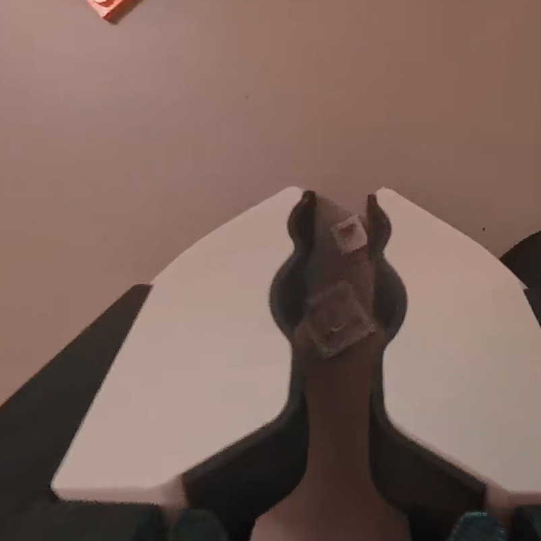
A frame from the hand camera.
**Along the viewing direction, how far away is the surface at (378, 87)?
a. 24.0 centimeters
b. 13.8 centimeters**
b

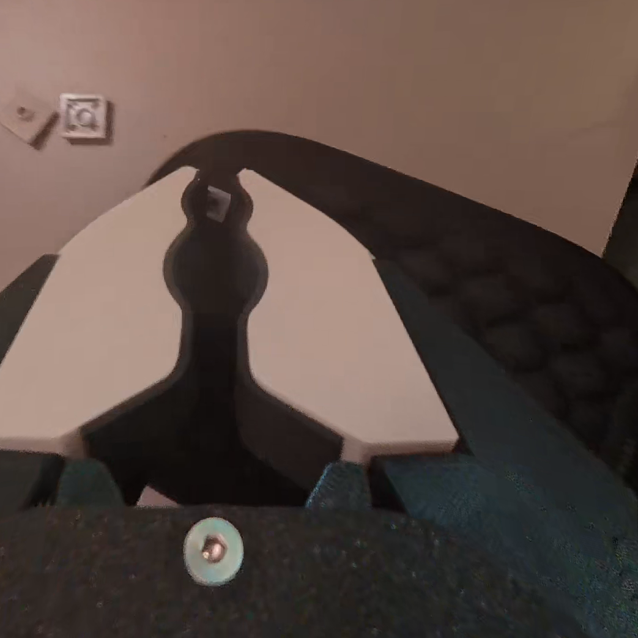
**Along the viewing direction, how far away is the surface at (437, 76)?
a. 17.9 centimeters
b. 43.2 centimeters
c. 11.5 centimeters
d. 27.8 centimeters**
a

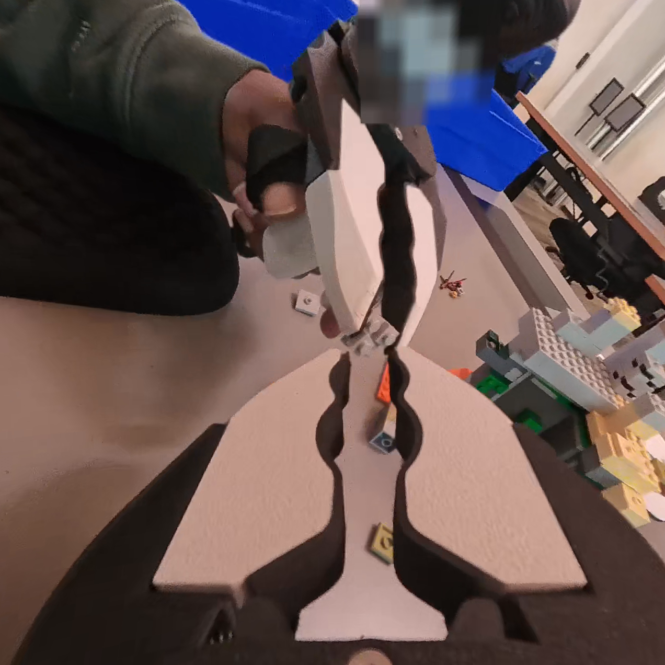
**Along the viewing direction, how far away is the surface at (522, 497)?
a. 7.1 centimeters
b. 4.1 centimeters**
a

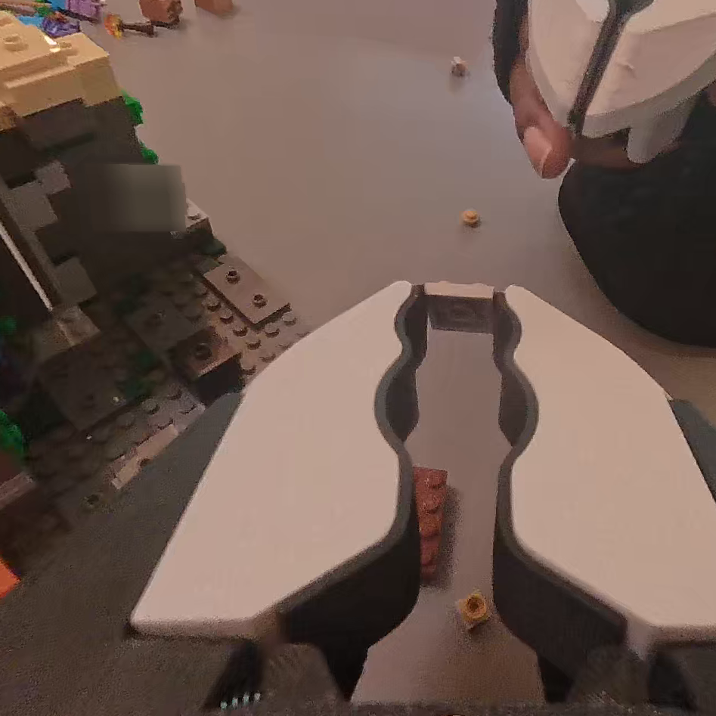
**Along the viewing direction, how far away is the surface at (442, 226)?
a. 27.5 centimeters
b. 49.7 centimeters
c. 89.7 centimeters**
a

